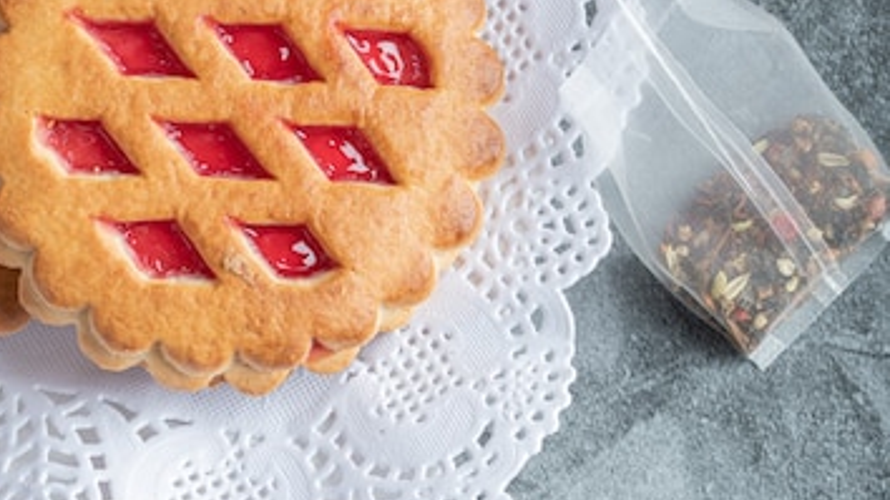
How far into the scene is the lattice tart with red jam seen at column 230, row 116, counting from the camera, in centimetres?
44.2

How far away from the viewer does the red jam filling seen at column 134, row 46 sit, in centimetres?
44.6

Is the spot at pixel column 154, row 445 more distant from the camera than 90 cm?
nope

